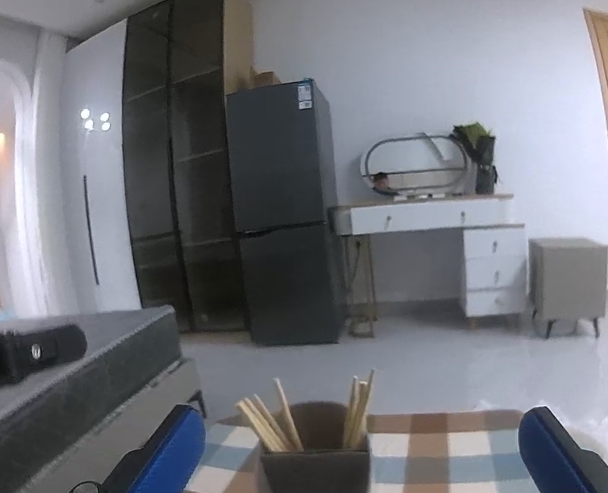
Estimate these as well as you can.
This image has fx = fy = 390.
Input: How far away does the point at (267,278) sit from the point where this was shot? I need it in m.
Output: 2.0 m
Input: How far from the point at (100,299) is the point at (238,265)? I need it in m.
Output: 1.2 m
Input: how far the point at (526,68) from the point at (267,38)
I need it in m.
Output: 1.8 m
